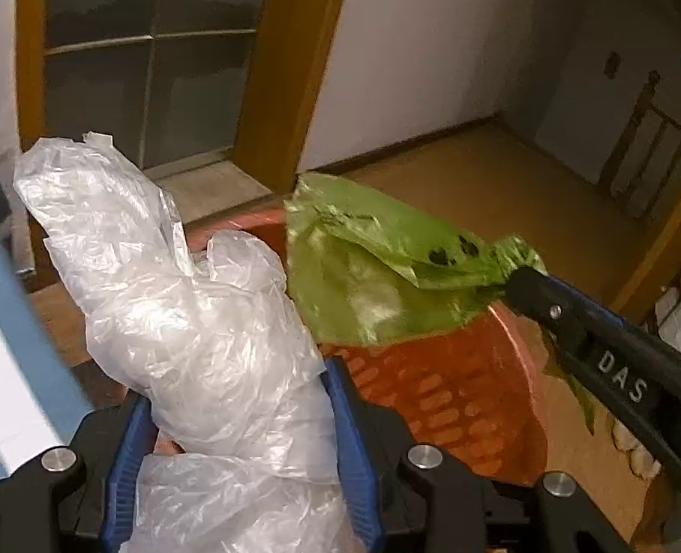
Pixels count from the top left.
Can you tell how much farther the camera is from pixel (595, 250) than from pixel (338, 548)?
241.6 centimeters.
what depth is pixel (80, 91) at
111.5 centimeters.
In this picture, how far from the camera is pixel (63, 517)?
5.8 centimeters.
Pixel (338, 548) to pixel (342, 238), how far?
11.6 centimeters.
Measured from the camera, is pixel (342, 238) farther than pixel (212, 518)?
Yes.
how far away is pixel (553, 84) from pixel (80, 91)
445.8 centimeters.
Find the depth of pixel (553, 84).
410.6 centimeters.
